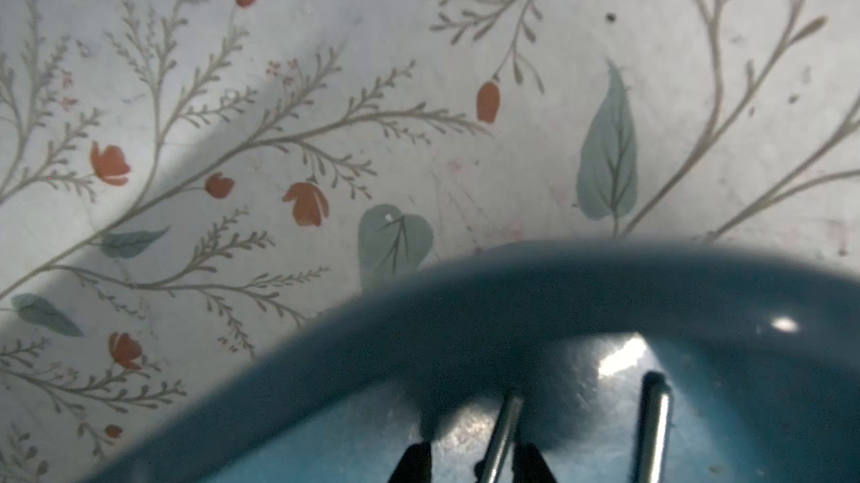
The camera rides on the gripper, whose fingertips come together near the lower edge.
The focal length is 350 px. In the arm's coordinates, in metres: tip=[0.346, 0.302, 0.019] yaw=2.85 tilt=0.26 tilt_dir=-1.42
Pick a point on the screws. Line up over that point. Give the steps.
Screws: pixel (499, 445)
Where the gripper would land: (480, 440)
Error right in the image ≈ 0.006 m
Error up in the image ≈ 0.001 m
Image right, in the arm's axes = (cos(yaw), sin(yaw)) = (cos(2.85), sin(2.85)) = (-0.958, 0.287)
Image up, in the arm's axes = (-sin(yaw), cos(yaw)) = (-0.287, -0.958)
Move = error right × image right + error up × image up = 0.006 × (-0.958, 0.287) + 0.001 × (-0.287, -0.958) = (-0.006, 0.001) m
New position = tip + move = (0.346, 0.302) + (-0.006, 0.001) = (0.340, 0.303) m
Length of the move = √((-0.006)² + 0.001²) = 0.006 m
Lined up before moving (within 0.02 m)? 0.006 < 0.02, so yes
